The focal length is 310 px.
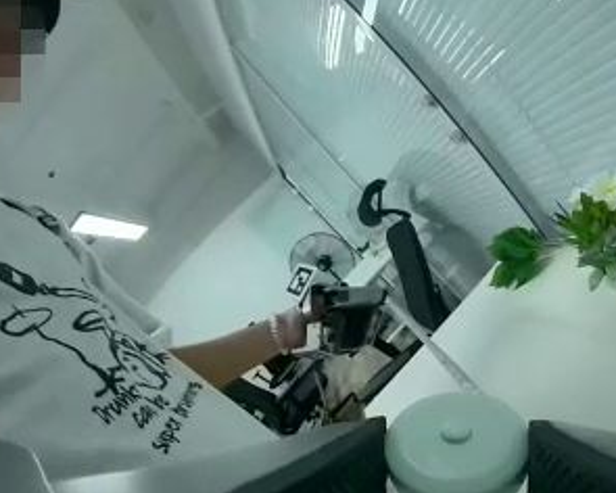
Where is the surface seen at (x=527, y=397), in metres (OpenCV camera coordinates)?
(0.282, 0.214, 0.326)

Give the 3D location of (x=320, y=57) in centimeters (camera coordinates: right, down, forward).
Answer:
(0.1, -66.2, 107.6)

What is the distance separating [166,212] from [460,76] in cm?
515.2

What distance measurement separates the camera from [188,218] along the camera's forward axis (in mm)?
5143

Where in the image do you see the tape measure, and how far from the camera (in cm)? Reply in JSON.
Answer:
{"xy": [456, 450], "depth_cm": 8.2}

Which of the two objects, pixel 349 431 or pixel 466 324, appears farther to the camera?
pixel 466 324

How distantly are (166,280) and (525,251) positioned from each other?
17.584ft

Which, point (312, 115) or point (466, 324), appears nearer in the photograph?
point (466, 324)

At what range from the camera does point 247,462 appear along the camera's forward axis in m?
0.08

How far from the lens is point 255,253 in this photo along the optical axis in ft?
16.44

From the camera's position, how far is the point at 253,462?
7.6cm

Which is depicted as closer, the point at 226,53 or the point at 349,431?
the point at 349,431

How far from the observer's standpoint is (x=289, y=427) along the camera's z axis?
288.6 cm

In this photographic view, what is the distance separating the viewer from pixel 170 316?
5137mm

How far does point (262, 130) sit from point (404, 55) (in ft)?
8.93

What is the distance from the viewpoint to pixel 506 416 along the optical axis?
0.263 feet

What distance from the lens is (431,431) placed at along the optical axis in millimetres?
89

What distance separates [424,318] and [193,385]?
114.0cm

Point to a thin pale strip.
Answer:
(441, 356)
